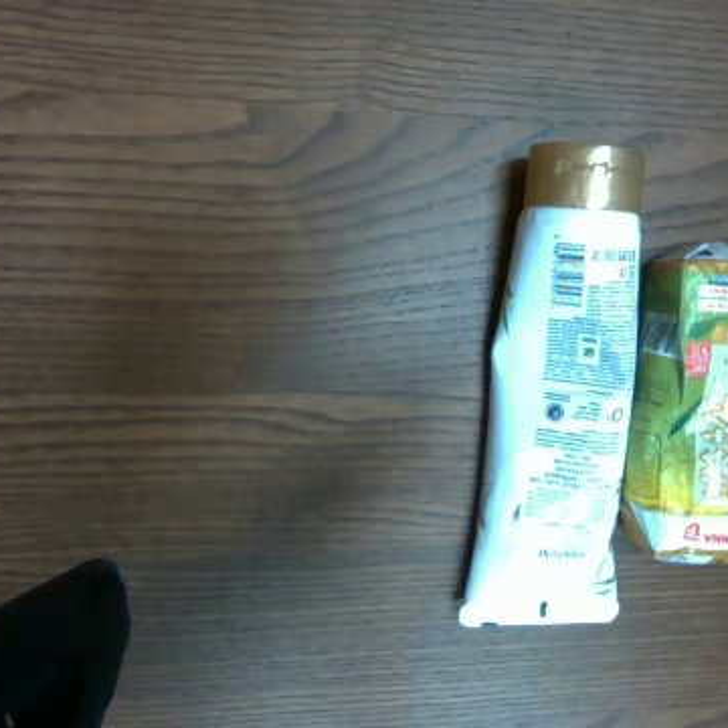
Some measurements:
side shift to align with the tube located at (x=540, y=583) (cm):
4 to the right
the packet located at (x=710, y=407) lateral displacement relative to the gripper (cm):
10 to the right
the packet located at (x=710, y=407) forward distance from tips along the approach axis (cm):
16
